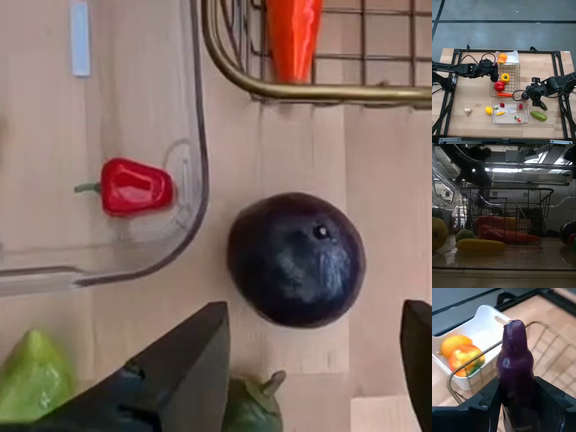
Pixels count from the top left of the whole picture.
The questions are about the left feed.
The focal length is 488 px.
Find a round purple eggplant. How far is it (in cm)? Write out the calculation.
Position in the image: (298, 259)
Endpoints: (227, 260), (365, 260)
Span in the image = 365 - 227 = 138 px
Real span ≈ 6.6 cm
Depth = focal length × real span / span in the image = 488 × 6.6 / 138 = 23.3 cm
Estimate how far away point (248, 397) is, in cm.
24.4
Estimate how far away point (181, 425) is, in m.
0.068
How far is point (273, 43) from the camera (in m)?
0.253
